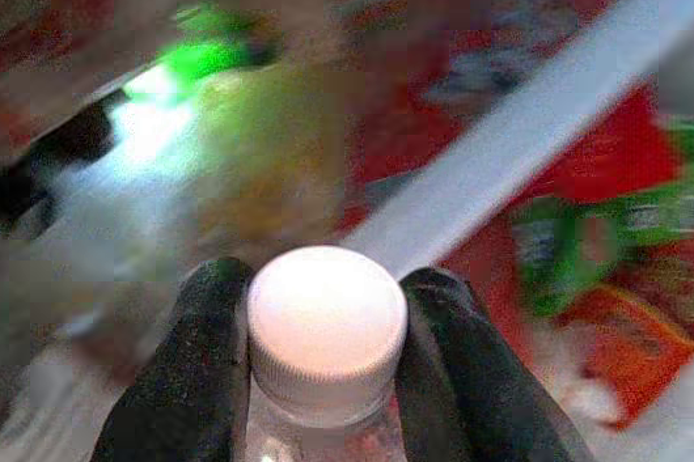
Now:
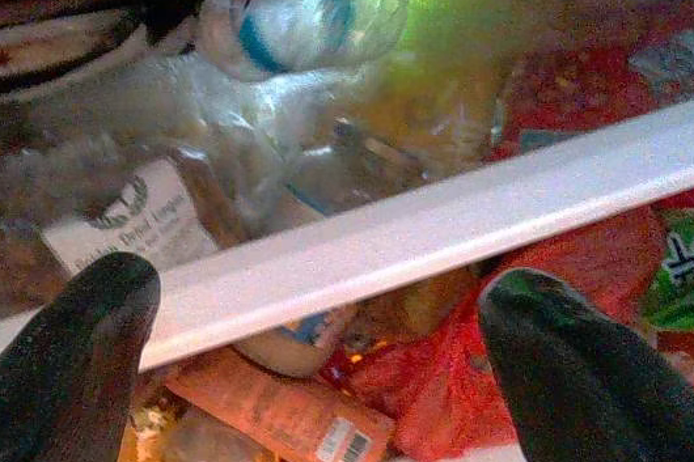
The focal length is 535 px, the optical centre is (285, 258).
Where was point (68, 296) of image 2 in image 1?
on the gripper
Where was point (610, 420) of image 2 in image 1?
on the gripper
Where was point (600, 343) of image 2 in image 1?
on the gripper
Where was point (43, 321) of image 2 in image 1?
on the gripper
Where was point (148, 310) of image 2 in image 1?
on the gripper
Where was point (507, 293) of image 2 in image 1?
on the gripper
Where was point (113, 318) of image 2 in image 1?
on the gripper
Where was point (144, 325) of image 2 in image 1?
on the gripper
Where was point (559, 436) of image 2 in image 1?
on the gripper
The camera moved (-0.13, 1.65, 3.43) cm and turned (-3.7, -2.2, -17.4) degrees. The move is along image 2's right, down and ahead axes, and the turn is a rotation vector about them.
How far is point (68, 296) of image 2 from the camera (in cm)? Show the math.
In image 1: it moves with the camera, so can't triangulate
Depth by eye ≈ 8.1 cm
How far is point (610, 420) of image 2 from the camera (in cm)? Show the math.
In image 1: it moves with the camera, so can't triangulate
Depth by eye ≈ 6.5 cm
